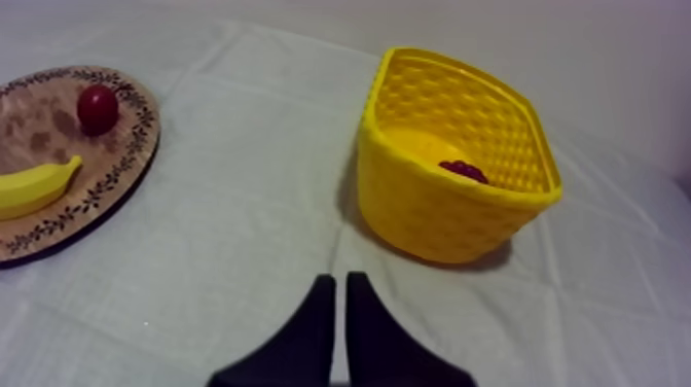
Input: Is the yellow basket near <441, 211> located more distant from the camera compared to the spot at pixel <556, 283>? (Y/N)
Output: N
